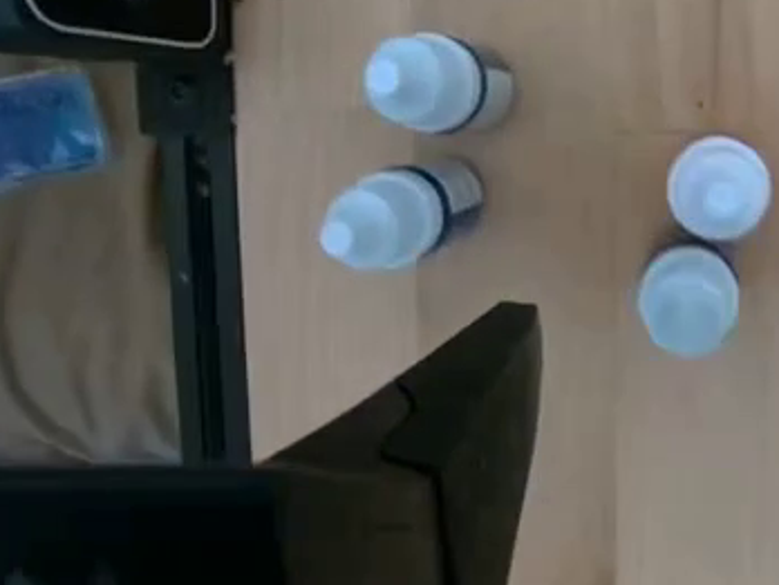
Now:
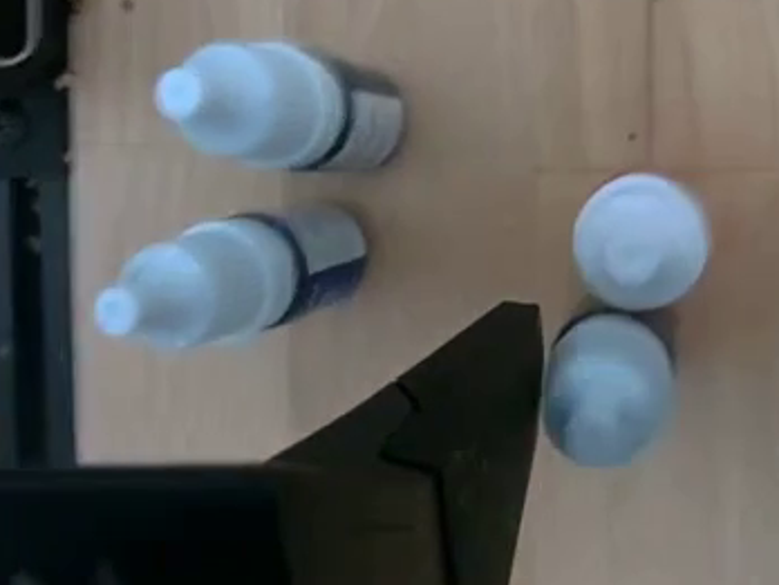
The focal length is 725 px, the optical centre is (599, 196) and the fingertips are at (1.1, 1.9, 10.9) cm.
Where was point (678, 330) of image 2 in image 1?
[743, 257]
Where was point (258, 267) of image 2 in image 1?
[421, 208]
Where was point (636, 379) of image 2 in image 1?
[719, 289]
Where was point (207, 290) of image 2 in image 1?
[392, 224]
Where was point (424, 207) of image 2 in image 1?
[527, 161]
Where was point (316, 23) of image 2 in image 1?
[437, 7]
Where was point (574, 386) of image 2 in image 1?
[665, 296]
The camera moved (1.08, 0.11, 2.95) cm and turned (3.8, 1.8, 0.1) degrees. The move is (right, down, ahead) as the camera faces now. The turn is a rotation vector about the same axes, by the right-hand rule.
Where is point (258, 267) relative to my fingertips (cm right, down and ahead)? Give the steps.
Match in image 1: (421, 208)
Lens distortion: small
Without the rotation = (421, 208) rotated by (-3.8, -1.8, -0.1) degrees = (396, 257)
Parallax in x = 396 - 258 = 138 px
Pixels from centre = 396 - 599 = -203 px
Depth = (focal length × move right - pixels from centre × move ahead) / parallax = (725 × 1.08 - (-203) × 2.95) / 138 = (783 - (-598.85)) / 138 = 1381.85 / 138 = 10.0 cm
Right of the camera = (x - centre x) × depth / focal length = (258 - 599) × 10.0 / 725 = -4.7 cm
Down from the camera = (y - centre y) × depth / focal length = (267 - 196) × 10.0 / 725 = 1.0 cm
From the fingertips = (right, down, depth) - fingertips = (-4.7, 1.0, 10.0) - (1.1, 1.9, 10.9) = (-5.8, -0.9, -0.9) cm
Is that point where the fingertips would close? no
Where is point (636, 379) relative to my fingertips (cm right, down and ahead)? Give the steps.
Match in image 1: (719, 289)
Lens distortion: small
Without the rotation = (719, 289) rotated by (-3.8, -1.8, -0.1) degrees = (697, 338)
Parallax in x = 697 - 636 = 61 px
Pixels from centre = 697 - 599 = 98 px
Depth = (focal length × move right - pixels from centre × move ahead) / parallax = (725 × 1.08 - 98 × 2.95) / 61 = (783 - 289.1) / 61 = 493.9 / 61 = 8.1 cm
Right of the camera = (x - centre x) × depth / focal length = (636 - 599) × 8.1 / 725 = 0.4 cm
Down from the camera = (y - centre y) × depth / focal length = (379 - 196) × 8.1 / 725 = 2.0 cm
From the fingertips = (right, down, depth) - fingertips = (0.4, 2.0, 8.1) - (1.1, 1.9, 10.9) = (-0.7, 0.1, -2.8) cm
Is that point where the fingertips would close? maybe
